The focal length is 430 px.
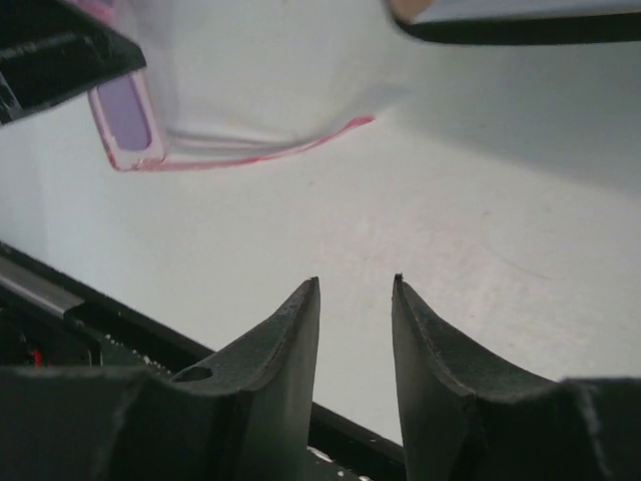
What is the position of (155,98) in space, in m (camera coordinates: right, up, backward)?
(-0.100, 0.087, -0.273)

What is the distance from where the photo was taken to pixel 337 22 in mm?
207

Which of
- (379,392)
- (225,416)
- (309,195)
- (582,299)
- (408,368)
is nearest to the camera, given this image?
(225,416)

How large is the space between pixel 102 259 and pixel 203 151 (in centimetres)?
14.2

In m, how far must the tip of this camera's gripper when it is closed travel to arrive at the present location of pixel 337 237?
0.10

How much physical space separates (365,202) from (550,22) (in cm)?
11.6

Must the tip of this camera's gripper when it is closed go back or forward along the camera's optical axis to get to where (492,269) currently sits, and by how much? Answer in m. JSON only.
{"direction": "forward", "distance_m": 0.060}

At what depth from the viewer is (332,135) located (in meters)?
0.23

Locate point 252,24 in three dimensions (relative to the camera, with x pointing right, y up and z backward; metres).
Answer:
(-0.035, 0.112, -0.228)

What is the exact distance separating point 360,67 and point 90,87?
13.2cm

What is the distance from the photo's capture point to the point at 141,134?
11.31 inches

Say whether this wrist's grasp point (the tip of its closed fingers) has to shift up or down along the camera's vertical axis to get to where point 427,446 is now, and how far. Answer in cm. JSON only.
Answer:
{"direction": "down", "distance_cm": 1.9}

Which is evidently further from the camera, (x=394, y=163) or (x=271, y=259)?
(x=271, y=259)

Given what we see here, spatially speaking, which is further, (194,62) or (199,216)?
(199,216)

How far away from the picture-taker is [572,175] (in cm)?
18.0

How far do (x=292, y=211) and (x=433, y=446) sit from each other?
0.20m

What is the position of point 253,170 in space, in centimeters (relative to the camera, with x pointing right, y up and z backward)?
(-3.8, 4.1, -25.7)

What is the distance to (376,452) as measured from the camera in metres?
0.29

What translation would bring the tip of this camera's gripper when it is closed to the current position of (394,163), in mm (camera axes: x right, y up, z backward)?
(25, 56, -67)

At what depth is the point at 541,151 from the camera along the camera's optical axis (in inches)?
7.19

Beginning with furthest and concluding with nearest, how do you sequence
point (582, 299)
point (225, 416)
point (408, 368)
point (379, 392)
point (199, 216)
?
point (199, 216) > point (379, 392) > point (582, 299) > point (408, 368) > point (225, 416)

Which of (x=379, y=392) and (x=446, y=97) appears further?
(x=379, y=392)

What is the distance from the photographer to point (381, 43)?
20.0 centimetres

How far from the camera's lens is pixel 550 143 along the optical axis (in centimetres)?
18.0

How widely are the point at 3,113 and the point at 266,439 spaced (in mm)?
191

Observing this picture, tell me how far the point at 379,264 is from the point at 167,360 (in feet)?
0.66

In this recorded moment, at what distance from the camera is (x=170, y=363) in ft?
1.13
